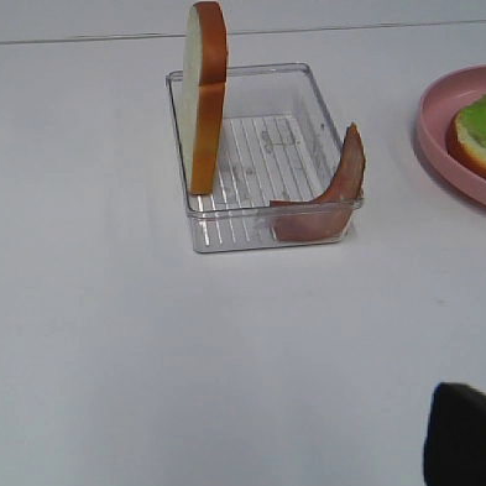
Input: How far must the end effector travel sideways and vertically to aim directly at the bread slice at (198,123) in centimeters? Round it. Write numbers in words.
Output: right by two centimetres, then up by one centimetre
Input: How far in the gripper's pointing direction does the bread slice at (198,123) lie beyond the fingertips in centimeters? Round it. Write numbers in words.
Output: thirty-eight centimetres
